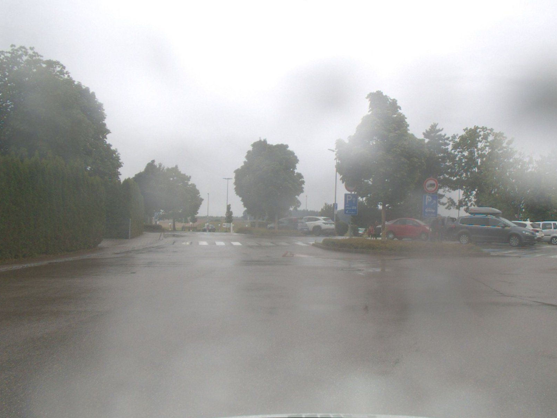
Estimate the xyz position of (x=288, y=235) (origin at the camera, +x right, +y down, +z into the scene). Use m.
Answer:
(0.80, 1.96, 42.99)

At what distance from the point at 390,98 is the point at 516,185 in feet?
168

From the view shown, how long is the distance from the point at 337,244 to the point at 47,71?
15.4 metres

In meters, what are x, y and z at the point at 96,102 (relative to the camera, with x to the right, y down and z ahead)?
(-14.08, -7.92, 44.30)

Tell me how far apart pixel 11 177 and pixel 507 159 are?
71.5 metres

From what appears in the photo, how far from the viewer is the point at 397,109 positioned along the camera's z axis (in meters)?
24.5

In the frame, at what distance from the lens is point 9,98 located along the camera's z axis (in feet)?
84.4

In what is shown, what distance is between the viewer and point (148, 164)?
194 ft

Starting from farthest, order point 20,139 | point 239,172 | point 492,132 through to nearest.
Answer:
point 492,132
point 239,172
point 20,139

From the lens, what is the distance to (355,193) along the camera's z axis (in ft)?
81.1

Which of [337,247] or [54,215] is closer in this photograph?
[54,215]

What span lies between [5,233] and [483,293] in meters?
13.1

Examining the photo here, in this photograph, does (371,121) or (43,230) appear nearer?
(43,230)

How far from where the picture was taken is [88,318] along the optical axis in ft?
26.4

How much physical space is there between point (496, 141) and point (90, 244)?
209 ft

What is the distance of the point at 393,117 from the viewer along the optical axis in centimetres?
2401

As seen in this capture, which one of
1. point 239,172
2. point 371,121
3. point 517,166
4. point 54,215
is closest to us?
point 54,215

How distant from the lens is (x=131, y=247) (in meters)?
23.5

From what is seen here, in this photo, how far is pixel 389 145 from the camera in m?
23.4

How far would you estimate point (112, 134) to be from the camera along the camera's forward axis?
45.1 meters

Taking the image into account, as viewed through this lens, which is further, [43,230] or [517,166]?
[517,166]

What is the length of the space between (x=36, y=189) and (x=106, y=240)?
9.65 metres

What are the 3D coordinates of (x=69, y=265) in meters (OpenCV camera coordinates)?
(-7.34, 1.90, 20.15)
